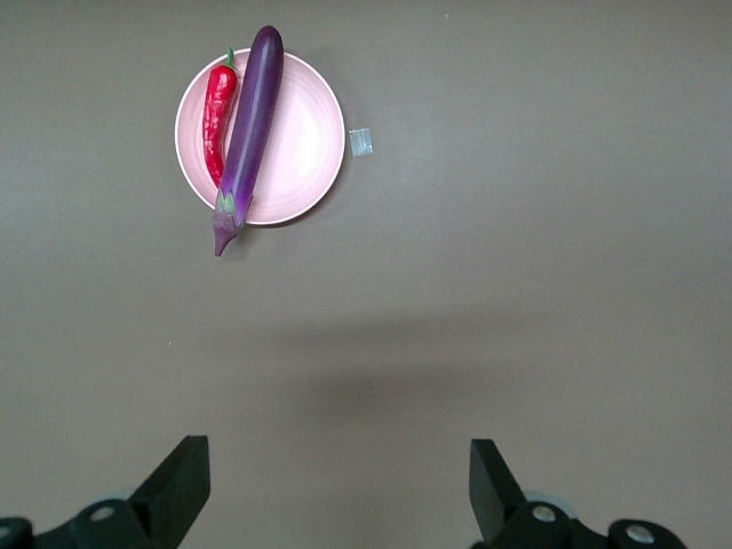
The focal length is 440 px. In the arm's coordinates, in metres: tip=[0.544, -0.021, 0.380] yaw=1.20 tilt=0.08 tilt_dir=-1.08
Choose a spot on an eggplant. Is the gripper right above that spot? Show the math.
Eggplant: at (263, 74)
Spot straight below the gripper: (376, 284)
Error right in the image: about -0.115 m
Error up in the image: about 0.234 m
Image right, in the arm's axes = (cos(yaw), sin(yaw)) = (cos(1.20), sin(1.20)) = (0.362, 0.932)
Image up, in the arm's axes = (-sin(yaw), cos(yaw)) = (-0.932, 0.362)
Move = error right * image right + error up * image up = -0.115 * (0.362, 0.932) + 0.234 * (-0.932, 0.362) = (-0.260, -0.022) m
Target = tip + move = (0.544, -0.021) + (-0.260, -0.022) = (0.284, -0.043) m
Length of the move = sqrt((-0.260)^2 + (-0.022)^2) = 0.261 m
Lined up (within 0.02 m)? 0.261 >= 0.02, so no
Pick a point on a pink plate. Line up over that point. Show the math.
Pink plate: at (305, 143)
Spot straight below the gripper: (376, 284)
Error right in the image: about -0.081 m
Error up in the image: about 0.169 m
Image right, in the arm's axes = (cos(yaw), sin(yaw)) = (cos(1.20), sin(1.20)) = (0.362, 0.932)
Image up, in the arm's axes = (-sin(yaw), cos(yaw)) = (-0.932, 0.362)
Move = error right * image right + error up * image up = -0.081 * (0.362, 0.932) + 0.169 * (-0.932, 0.362) = (-0.187, -0.014) m
Target = tip + move = (0.544, -0.021) + (-0.187, -0.014) = (0.357, -0.035) m
Length of the move = sqrt((-0.187)^2 + (-0.014)^2) = 0.188 m
Lined up to begin with (within 0.02 m)? 0.188 >= 0.02, so no
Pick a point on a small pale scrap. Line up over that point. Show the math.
Small pale scrap: at (361, 148)
Spot straight below the gripper: (376, 284)
Error right in the image: about -0.015 m
Error up in the image: about 0.164 m
Image right, in the arm's axes = (cos(yaw), sin(yaw)) = (cos(1.20), sin(1.20)) = (0.362, 0.932)
Image up, in the arm's axes = (-sin(yaw), cos(yaw)) = (-0.932, 0.362)
Move = error right * image right + error up * image up = -0.015 * (0.362, 0.932) + 0.164 * (-0.932, 0.362) = (-0.158, 0.045) m
Target = tip + move = (0.544, -0.021) + (-0.158, 0.045) = (0.386, 0.024) m
Length of the move = sqrt((-0.158)^2 + 0.045^2) = 0.164 m
Lined up to begin with (within 0.02 m)? 0.164 >= 0.02, so no
